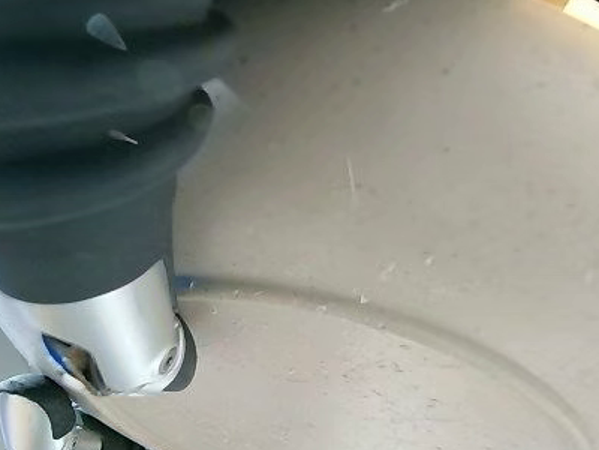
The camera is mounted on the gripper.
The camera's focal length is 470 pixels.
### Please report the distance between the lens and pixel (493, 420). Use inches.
4.1 in

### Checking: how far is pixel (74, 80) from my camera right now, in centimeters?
4.9 cm

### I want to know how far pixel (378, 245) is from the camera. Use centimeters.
8.3 cm

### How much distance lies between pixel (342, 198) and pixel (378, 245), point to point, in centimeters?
1.1 cm

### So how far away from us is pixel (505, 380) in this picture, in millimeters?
92 mm

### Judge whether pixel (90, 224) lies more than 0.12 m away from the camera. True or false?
False

